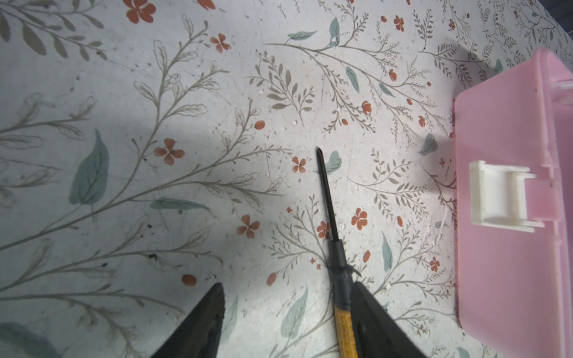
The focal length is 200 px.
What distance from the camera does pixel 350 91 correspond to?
6.96 inches

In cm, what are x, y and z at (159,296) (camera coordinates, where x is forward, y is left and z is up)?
(10.8, 6.8, -5.9)

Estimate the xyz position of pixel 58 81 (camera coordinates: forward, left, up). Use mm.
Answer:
(99, 113, 45)

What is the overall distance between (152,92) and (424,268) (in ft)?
0.843

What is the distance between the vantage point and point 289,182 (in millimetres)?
145

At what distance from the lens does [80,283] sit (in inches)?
3.76

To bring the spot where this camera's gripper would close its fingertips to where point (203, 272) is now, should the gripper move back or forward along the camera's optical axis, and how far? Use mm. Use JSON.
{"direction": "forward", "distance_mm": 23}

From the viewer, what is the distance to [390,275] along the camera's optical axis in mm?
175

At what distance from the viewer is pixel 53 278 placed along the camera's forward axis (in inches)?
3.63

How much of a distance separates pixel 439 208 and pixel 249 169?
0.203 meters

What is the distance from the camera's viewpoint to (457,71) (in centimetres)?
25.3

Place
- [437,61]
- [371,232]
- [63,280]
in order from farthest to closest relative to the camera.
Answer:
[437,61]
[371,232]
[63,280]

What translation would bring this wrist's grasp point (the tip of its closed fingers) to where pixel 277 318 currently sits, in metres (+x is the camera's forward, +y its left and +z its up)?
(0.038, 0.005, -0.035)

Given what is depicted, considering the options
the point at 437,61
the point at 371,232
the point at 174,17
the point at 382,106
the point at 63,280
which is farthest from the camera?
the point at 437,61

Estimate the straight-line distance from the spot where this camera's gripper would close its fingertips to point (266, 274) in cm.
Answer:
4.1

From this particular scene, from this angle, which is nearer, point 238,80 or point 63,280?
point 63,280

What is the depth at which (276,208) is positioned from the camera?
13.9 centimetres

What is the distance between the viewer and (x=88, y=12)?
10.7cm

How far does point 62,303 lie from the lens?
0.093 m

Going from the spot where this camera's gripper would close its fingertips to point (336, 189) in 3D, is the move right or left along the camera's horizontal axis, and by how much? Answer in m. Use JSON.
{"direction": "right", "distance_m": 0.040}

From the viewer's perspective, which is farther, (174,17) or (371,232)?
(371,232)

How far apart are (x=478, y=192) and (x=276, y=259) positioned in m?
0.167

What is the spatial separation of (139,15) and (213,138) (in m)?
0.076

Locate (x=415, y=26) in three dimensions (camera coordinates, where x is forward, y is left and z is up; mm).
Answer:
(226, -144, 160)

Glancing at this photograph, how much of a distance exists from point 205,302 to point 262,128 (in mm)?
100

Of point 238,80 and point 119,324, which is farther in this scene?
point 238,80
